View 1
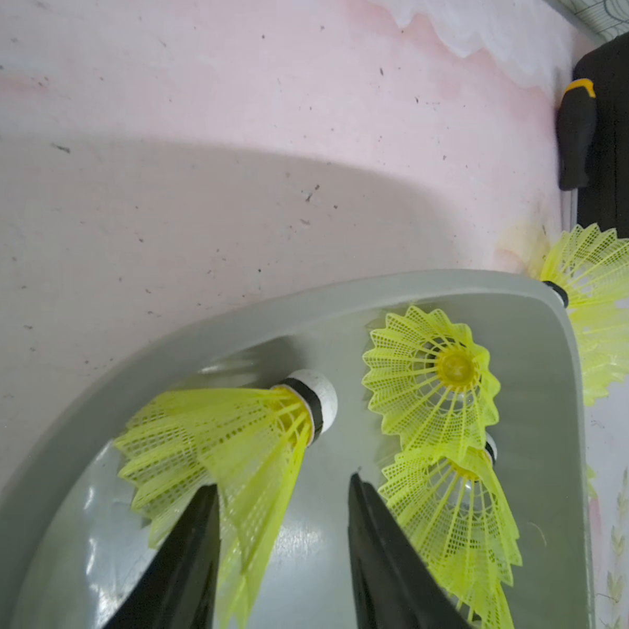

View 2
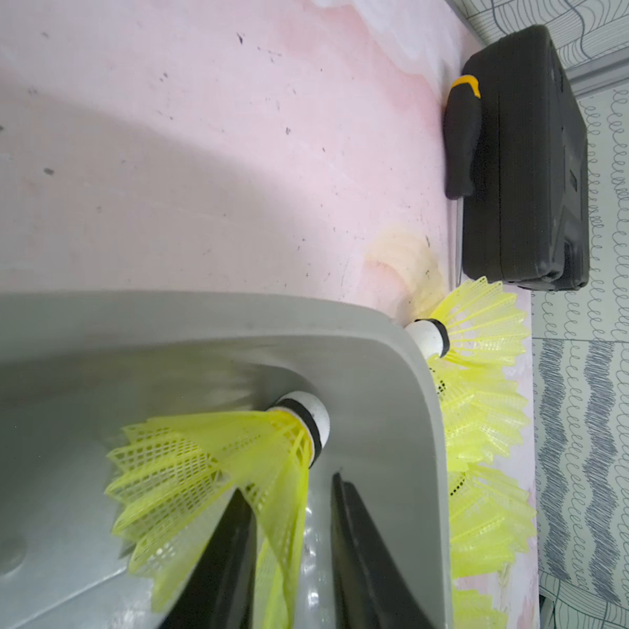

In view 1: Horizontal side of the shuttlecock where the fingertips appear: left
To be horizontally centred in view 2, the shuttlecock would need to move left.
